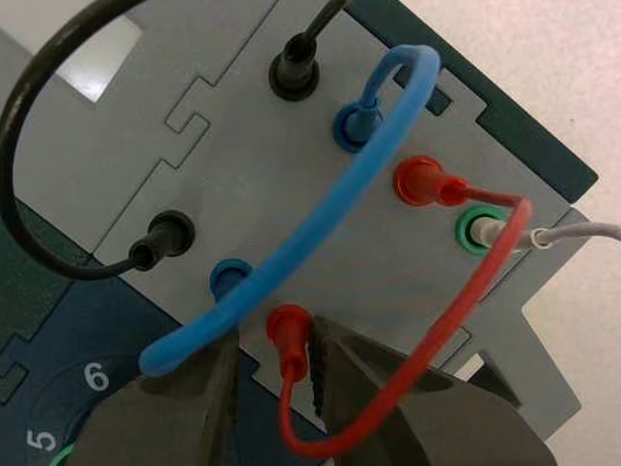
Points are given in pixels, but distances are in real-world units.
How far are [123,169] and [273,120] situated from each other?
46 millimetres

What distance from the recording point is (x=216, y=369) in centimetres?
9.7

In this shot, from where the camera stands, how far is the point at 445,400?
0.09 metres

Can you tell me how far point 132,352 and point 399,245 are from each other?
88 mm

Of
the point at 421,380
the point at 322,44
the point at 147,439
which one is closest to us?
the point at 147,439

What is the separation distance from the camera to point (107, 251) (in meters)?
0.14

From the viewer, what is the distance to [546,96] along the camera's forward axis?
228 mm

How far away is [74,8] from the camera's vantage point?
0.429 ft

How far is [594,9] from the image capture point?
0.22 metres

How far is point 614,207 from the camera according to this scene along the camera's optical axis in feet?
0.78

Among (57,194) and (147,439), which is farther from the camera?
(57,194)

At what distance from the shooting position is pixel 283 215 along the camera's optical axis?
0.14m

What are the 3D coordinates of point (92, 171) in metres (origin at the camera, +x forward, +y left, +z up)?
(0.139, 0.064, 0.018)

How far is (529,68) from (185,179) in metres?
0.16

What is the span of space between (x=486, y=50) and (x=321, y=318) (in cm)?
14.9

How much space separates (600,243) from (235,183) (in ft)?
0.60

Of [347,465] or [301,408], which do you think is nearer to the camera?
[347,465]

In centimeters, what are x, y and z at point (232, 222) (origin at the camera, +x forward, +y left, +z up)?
(14.4, 2.3, 0.3)

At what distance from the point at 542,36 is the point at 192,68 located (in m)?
0.16

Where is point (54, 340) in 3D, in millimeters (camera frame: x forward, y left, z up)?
(147, 81, -34)

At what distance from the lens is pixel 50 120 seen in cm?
13.5

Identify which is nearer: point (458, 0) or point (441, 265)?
point (441, 265)

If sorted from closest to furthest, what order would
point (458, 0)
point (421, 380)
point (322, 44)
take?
point (421, 380)
point (322, 44)
point (458, 0)
